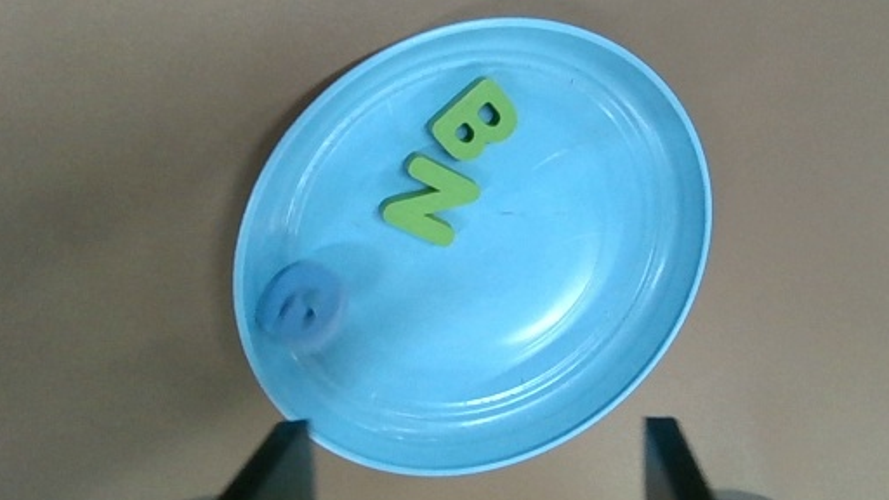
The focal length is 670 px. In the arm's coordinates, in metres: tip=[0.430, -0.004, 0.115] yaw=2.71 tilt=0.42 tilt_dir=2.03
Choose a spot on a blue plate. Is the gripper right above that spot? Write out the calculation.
Blue plate: pixel (622, 296)
Spot straight below the gripper: (393, 245)
Gap right in the picture: about 0.102 m
Gap up in the picture: about -0.042 m
Picture right, in the arm's axes = (cos(yaw), sin(yaw)) = (cos(2.71), sin(2.71)) = (-0.908, 0.418)
Picture up, in the arm's axes = (-sin(yaw), cos(yaw)) = (-0.418, -0.908)
Move = gap right * picture right + gap up * picture up = 0.102 * (-0.908, 0.418) + (-0.042) * (-0.418, -0.908) = (-0.075, 0.081) m
Goal = tip + move = (0.430, -0.004) + (-0.075, 0.081) = (0.355, 0.077) m
Length of the move = sqrt((-0.075)^2 + 0.081^2) = 0.110 m
Lined up (within 0.02 m)? 0.110 >= 0.02, so no
